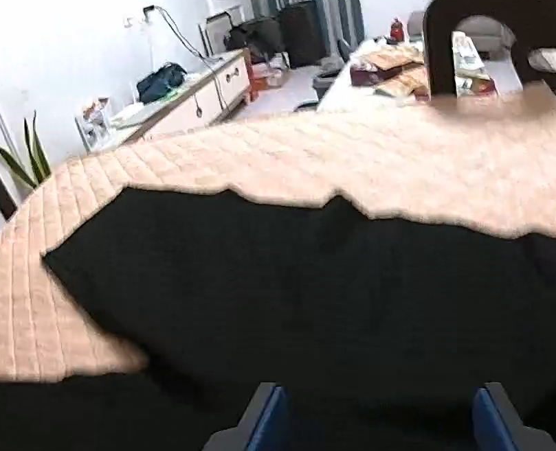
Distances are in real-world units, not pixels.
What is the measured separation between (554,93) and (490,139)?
0.19 m

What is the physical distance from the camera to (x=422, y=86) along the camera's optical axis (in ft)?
4.67

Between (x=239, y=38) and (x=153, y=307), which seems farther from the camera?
(x=239, y=38)

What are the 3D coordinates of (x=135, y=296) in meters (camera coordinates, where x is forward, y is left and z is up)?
(0.330, 0.118, -0.054)

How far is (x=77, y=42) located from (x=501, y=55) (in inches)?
123.79

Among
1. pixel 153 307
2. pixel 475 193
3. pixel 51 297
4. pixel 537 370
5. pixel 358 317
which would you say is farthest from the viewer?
pixel 51 297

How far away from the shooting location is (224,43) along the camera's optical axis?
3.48 metres

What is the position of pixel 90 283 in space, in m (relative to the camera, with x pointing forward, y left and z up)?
(0.384, 0.186, -0.049)

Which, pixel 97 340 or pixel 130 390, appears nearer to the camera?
pixel 130 390

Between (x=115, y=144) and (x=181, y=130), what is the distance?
1.800 ft

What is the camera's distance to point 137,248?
0.41 meters

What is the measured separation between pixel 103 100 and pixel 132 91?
53.4 cm

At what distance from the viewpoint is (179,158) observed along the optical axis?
593mm

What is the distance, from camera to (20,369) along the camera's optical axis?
0.33m

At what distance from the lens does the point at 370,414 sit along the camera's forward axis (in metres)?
0.20

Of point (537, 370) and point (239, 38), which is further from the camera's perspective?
point (239, 38)

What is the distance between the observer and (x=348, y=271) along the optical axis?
11.66 inches

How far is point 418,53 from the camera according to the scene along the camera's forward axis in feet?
5.18

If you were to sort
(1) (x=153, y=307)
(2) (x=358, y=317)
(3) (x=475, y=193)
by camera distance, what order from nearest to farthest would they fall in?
(2) (x=358, y=317)
(1) (x=153, y=307)
(3) (x=475, y=193)

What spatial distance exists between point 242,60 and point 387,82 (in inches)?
73.80

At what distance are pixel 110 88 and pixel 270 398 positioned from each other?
2.49 meters

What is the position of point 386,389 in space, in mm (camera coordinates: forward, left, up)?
(205, -55, -86)

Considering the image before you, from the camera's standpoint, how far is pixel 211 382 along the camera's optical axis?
0.24 metres
